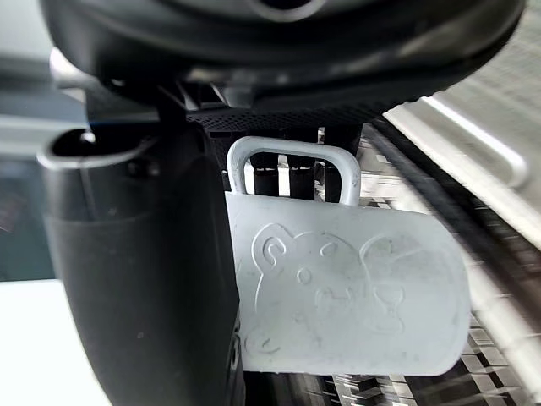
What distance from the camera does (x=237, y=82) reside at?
50 mm

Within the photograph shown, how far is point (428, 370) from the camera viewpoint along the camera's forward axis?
0.092 meters

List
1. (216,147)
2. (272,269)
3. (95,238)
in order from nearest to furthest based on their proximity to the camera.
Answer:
(95,238)
(272,269)
(216,147)

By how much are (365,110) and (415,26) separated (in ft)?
0.109

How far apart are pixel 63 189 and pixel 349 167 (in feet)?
0.318

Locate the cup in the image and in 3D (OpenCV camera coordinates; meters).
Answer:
(346, 293), at (0.025, 0.031, 0.090)

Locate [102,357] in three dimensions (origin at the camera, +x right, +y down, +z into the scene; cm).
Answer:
(-3.3, 2.9, 4.8)

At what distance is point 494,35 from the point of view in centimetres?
4.6

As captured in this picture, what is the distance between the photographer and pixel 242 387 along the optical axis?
0.255 ft

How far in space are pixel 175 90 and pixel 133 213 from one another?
2.6cm

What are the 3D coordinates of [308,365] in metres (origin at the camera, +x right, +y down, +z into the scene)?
(0.011, 0.053, 0.085)

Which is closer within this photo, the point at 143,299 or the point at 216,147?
the point at 143,299

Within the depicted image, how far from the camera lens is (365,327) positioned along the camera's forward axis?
0.090 m

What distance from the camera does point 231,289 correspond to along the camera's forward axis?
0.069 m

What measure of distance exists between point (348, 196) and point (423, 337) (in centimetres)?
6.0

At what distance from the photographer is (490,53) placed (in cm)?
5.0

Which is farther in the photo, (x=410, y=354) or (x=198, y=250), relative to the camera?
(x=410, y=354)

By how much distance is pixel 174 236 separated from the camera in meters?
0.047
